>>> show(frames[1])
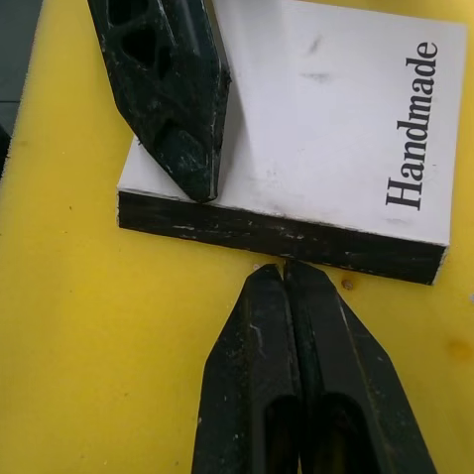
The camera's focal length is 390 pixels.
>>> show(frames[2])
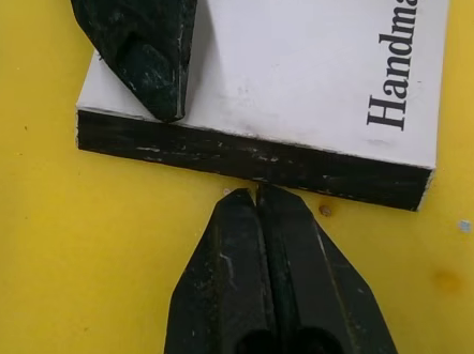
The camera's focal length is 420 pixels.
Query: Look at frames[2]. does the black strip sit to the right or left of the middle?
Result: right
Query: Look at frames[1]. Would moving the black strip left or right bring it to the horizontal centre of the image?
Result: left
